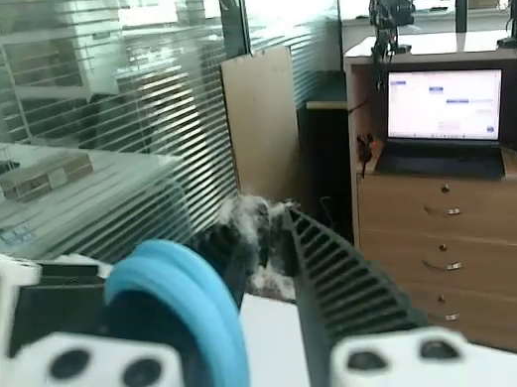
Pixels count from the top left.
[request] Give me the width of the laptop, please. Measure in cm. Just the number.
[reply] 33
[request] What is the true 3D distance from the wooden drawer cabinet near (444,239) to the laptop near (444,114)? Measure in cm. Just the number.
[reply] 38
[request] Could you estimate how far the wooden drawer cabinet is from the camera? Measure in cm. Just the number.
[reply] 130
